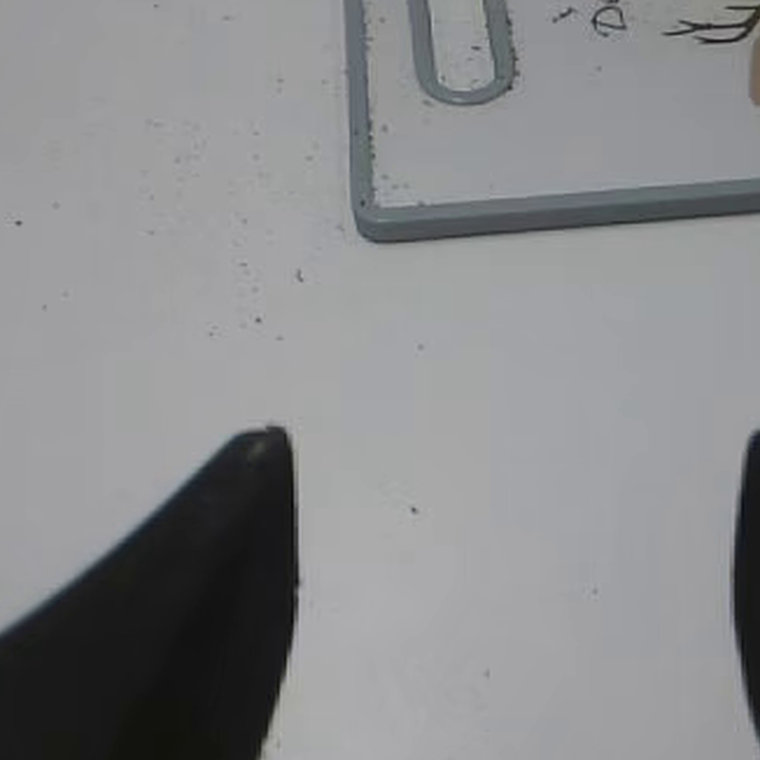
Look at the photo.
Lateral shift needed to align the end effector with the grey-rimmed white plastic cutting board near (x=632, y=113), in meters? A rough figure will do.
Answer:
right by 0.05
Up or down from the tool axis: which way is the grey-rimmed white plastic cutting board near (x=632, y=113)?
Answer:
down
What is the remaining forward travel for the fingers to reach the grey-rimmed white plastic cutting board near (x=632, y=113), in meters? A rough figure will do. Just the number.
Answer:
0.34
